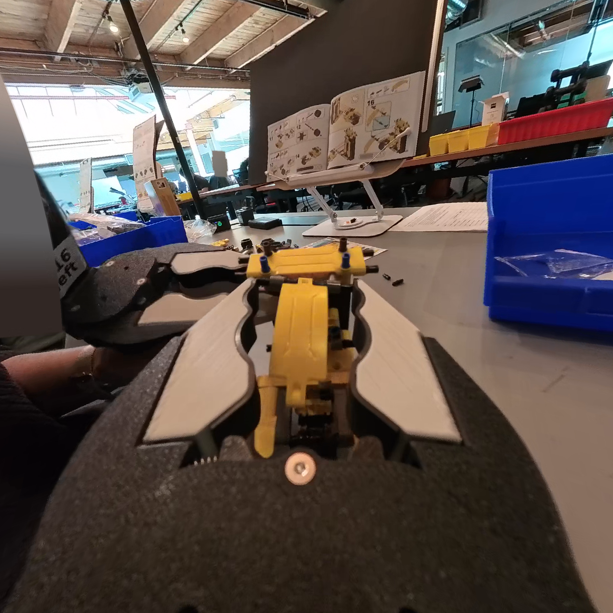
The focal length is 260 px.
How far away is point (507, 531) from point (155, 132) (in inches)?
69.06

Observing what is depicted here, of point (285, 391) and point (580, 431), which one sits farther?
point (580, 431)

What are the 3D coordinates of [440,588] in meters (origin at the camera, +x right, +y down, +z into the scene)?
(0.020, 0.042, 0.039)

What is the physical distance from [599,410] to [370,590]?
0.221 m

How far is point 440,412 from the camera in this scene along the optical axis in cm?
6.8

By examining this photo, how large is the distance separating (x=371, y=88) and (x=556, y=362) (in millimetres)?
508

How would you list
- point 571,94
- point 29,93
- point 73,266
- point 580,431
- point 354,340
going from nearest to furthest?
point 354,340
point 580,431
point 73,266
point 571,94
point 29,93

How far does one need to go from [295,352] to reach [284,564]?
8.4 centimetres

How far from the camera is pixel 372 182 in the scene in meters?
2.140

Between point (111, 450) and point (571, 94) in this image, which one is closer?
point (111, 450)

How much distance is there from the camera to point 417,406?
69mm

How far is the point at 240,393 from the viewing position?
0.236ft

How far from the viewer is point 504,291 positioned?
0.730ft

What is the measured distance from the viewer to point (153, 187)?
1.007m

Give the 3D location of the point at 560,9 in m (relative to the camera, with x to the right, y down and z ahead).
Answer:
(4.304, -5.042, 4.354)

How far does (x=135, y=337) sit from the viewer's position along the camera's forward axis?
0.157 m

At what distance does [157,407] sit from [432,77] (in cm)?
57.4

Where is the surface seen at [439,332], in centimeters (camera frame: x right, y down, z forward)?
(13.3, 2.6, 25.8)

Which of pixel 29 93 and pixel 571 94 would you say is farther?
pixel 29 93

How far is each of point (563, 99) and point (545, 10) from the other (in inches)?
219.39

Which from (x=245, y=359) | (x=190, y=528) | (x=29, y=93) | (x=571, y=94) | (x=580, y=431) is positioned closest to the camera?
(x=190, y=528)

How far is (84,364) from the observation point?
0.244 meters

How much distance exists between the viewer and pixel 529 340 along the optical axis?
0.226 meters
